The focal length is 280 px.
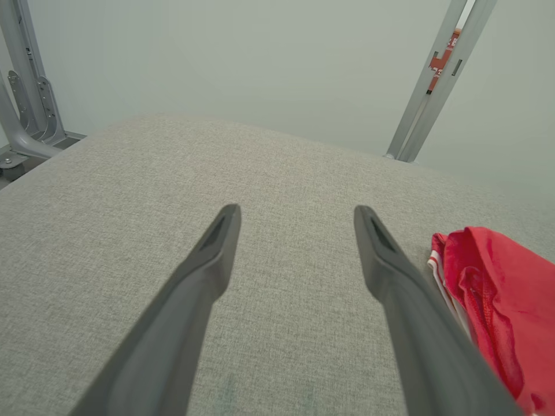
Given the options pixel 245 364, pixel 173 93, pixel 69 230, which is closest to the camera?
pixel 245 364

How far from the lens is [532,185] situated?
0.713 m

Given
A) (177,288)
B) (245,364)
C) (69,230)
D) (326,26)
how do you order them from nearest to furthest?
(177,288) → (245,364) → (69,230) → (326,26)

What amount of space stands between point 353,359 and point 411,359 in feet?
0.472

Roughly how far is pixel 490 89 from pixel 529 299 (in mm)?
602

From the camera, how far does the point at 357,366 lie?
0.187m

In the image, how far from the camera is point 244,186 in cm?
30.9

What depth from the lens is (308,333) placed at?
0.653 feet

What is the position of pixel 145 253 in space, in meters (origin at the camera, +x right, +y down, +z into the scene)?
(-0.105, 0.037, 0.229)

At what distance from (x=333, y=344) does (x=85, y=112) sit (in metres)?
0.950

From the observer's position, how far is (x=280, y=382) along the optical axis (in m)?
0.175

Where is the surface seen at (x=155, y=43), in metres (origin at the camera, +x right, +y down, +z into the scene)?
(-0.296, -0.401, 0.673)

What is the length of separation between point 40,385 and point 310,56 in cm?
68.8

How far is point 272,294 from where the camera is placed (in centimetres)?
21.6

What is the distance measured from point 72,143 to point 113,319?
92.0 cm

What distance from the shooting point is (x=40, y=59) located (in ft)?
2.443

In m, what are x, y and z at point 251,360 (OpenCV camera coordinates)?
(-0.016, 0.098, 0.182)

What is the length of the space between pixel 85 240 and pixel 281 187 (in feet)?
0.620

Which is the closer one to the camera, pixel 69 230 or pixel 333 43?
pixel 69 230

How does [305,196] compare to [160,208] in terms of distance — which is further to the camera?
[305,196]

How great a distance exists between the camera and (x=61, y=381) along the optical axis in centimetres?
16.2

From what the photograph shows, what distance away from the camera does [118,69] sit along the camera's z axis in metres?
0.728

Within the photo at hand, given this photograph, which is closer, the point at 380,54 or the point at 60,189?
the point at 60,189
